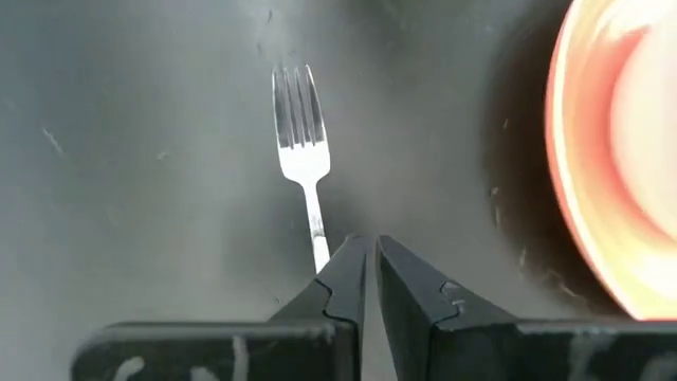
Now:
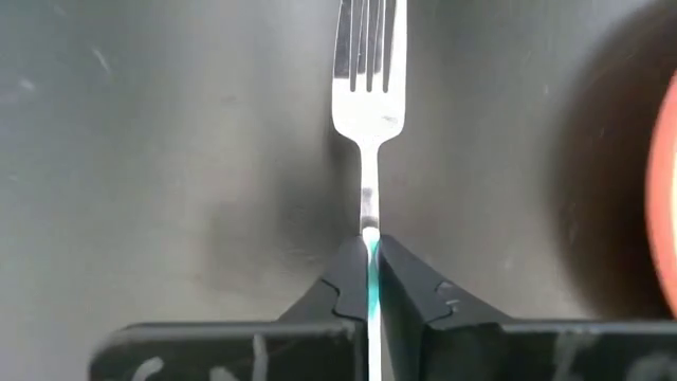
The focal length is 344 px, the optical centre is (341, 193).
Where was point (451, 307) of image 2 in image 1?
on the gripper
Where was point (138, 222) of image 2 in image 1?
[103, 274]
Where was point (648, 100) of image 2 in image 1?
[542, 86]
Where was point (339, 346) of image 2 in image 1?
on the gripper
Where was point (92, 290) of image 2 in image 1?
[71, 341]
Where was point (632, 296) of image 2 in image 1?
[564, 266]
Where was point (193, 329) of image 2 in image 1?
on the gripper
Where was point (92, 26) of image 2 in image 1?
[39, 112]
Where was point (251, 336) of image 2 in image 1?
on the gripper
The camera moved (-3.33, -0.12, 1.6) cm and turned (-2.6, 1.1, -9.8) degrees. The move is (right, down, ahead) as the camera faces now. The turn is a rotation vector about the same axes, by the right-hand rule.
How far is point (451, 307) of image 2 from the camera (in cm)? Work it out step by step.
In image 1: it moves with the camera, so can't triangulate
Depth by eye ≈ 6.2 cm
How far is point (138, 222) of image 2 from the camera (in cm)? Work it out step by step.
In image 1: (103, 274)
Lens distortion: small
Corrected for the turn = (103, 274) rotated by (2.6, -1.1, 9.8) degrees = (86, 216)
Disparity in x = 86 − 138 = -52 px
Pixels from centre = 86 − 341 = -255 px
Depth = (focal length × move right − pixels from centre × move ahead) ÷ disparity = (344 × (-3.33) − (-255) × 1.6) ÷ (-52) = (-1145.52 − (-408)) ÷ (-52) = -737.52 ÷ (-52) = 14.2 cm
